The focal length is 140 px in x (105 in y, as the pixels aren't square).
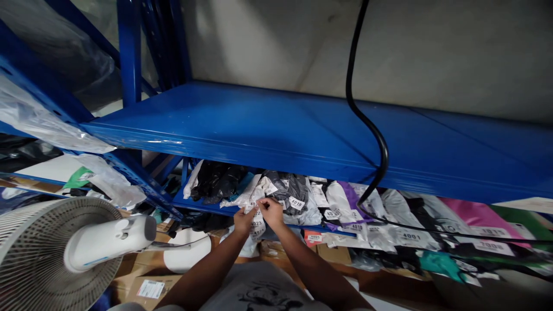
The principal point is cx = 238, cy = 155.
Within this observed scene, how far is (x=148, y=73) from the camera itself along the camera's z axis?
39.2 cm

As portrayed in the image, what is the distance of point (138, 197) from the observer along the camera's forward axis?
1.737 feet

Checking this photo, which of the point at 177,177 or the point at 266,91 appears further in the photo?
the point at 177,177

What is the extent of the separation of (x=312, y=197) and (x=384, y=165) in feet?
1.35

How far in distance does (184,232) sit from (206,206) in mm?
933

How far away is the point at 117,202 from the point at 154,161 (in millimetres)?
206

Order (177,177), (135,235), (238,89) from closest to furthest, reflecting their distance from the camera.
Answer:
(135,235) → (238,89) → (177,177)

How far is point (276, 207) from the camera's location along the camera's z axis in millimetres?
443

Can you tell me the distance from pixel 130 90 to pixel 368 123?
0.42m

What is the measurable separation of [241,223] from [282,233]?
0.404 feet

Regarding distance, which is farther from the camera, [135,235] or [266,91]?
[266,91]

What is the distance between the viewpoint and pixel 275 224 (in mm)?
407

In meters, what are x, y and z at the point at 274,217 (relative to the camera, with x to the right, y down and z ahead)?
(0.110, 0.254, 0.421)

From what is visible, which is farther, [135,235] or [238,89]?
[238,89]

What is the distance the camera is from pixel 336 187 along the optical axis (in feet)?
1.73

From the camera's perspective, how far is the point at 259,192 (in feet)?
1.71

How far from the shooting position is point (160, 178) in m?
0.50

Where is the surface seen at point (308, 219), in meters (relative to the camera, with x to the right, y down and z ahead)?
(0.236, 0.290, 0.463)

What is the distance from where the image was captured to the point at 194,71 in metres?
0.45

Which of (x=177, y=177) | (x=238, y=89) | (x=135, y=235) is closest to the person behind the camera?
(x=135, y=235)

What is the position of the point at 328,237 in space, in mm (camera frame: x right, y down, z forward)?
(462, 561, 700)

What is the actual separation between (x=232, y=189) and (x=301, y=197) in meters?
0.27

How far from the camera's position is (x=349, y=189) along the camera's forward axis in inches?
21.47
